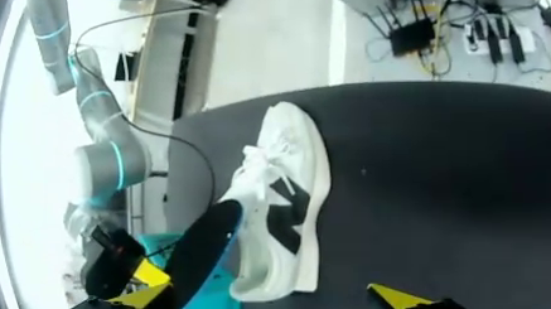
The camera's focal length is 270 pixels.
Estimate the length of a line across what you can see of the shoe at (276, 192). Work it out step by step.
Physical size ≈ 27.6 cm
Edge pixels: (276, 105), (276, 299)
Apparent size = 299 - 105 = 194 px
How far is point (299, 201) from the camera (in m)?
0.347
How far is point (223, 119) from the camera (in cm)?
62.4
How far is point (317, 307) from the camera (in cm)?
38.3
